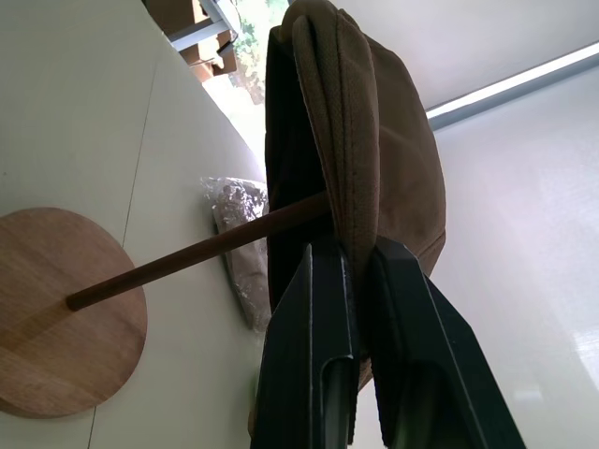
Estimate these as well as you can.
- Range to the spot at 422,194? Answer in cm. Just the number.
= 13.5
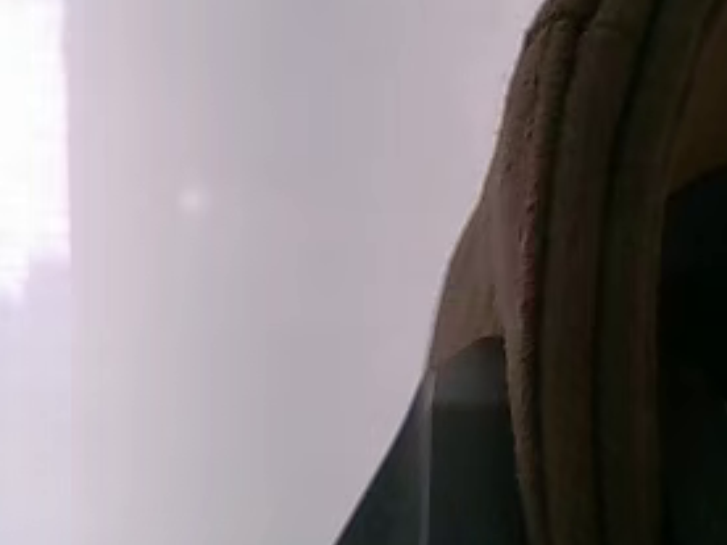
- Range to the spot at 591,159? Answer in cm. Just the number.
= 6.6
